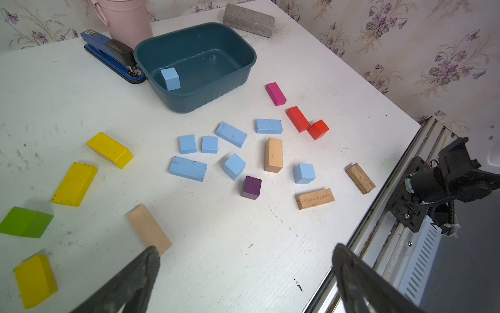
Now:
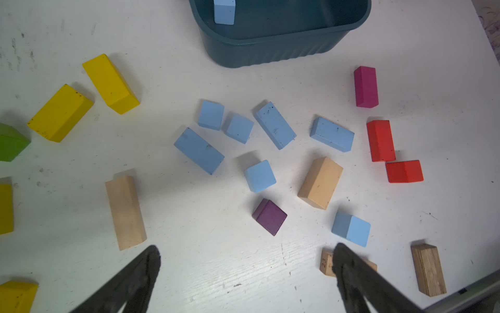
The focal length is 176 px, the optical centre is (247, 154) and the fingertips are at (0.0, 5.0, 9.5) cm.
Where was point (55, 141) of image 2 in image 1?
[76, 205]
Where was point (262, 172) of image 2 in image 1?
[235, 161]
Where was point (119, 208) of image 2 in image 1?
[144, 228]
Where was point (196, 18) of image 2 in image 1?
[157, 89]
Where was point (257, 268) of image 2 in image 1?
[259, 227]
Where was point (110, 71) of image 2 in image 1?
[109, 139]
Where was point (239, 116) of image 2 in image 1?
[207, 137]
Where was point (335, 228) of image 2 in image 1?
[296, 179]
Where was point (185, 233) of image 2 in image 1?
[199, 228]
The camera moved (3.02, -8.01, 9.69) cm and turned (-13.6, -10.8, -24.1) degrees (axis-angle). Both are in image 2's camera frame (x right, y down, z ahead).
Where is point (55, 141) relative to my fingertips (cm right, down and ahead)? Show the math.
Match in image 1: (76, 205)
Lens distortion: small
With the camera's turn undone = (76, 205) rotated by (13.6, 10.8, 24.1) degrees = (133, 102)
Shift in x = 133 - 55 = 78 px
Pixels from centre = 133 - 247 = -114 px
Depth = (focal length * move right - pixels from centre * move ahead) / shift = (176 * 3.02 - (-114) * 9.69) / 78 = (531.52 - (-1104.66)) / 78 = 1636.18 / 78 = 21.0 cm
Right of the camera ≈ -23.0 cm
Down from the camera ≈ -1.4 cm
From the fingertips = (right, down, depth) - fingertips = (-23.0, -1.4, 21.0) - (0.0, 5.0, 9.5) = (-23.0, -6.4, 11.5) cm
Would closing now pinch that exact spot? no
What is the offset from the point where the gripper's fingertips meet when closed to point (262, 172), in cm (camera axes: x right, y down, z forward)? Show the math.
Match in image 1: (235, 161)
Lens distortion: small
With the camera's turn undone = (235, 161) rotated by (13.6, 10.8, 24.1) degrees = (275, 121)
Shift in y = 121 - 172 = -51 px
Pixels from centre = 121 - 154 = -33 px
Depth = (focal length * move down - pixels from centre * move ahead) / shift = (176 * (-8.01) - (-33) * 9.69) / (-51) = (-1409.76 - (-319.77)) / (-51) = -1089.99 / (-51) = 21.4 cm
Right of the camera = (x - centre x) * depth / focal length = (262 - 247) * 21.4 / 176 = 1.8 cm
Down from the camera = (y - centre y) * depth / focal length = (172 - 154) * 21.4 / 176 = 2.2 cm
From the fingertips = (right, down, depth) - fingertips = (1.8, 2.2, 21.4) - (0.0, 5.0, 9.5) = (1.8, -2.8, 11.9) cm
Would closing now pinch that exact spot? no
